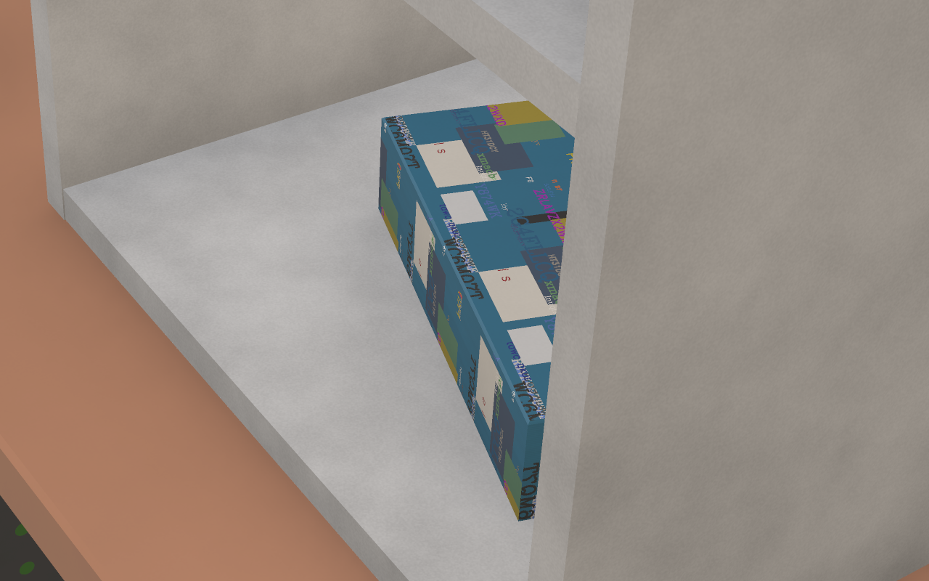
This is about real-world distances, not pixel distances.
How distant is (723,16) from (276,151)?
339mm

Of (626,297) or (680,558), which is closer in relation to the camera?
(626,297)

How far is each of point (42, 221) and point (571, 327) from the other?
316mm

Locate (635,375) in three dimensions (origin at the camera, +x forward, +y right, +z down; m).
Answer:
(0.455, 0.038, 0.019)

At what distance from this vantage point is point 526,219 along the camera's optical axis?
24.85 inches

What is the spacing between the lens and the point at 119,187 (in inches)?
27.51

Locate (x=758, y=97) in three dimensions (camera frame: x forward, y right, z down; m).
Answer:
(0.425, 0.062, -0.041)

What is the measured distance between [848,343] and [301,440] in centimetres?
17.9

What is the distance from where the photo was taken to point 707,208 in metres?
0.436

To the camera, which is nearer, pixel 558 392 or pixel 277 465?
pixel 558 392

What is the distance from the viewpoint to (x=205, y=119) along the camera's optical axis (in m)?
0.716

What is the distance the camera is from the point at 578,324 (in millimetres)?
441

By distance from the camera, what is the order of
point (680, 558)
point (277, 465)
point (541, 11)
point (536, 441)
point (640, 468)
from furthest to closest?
point (277, 465) > point (536, 441) > point (680, 558) > point (640, 468) > point (541, 11)

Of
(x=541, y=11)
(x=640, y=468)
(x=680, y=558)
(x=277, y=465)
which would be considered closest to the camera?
(x=541, y=11)

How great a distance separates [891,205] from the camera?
47.8 centimetres

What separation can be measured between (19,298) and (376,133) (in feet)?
0.473

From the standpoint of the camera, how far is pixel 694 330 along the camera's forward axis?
45.9 centimetres

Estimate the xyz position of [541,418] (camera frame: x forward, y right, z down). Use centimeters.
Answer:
(55.8, 2.1, 3.5)

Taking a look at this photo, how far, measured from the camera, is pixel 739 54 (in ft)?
1.358

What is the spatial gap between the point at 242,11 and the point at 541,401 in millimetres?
211

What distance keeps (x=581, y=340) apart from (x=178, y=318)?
233 mm

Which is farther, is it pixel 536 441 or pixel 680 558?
pixel 536 441

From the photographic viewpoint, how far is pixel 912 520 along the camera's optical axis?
573 mm
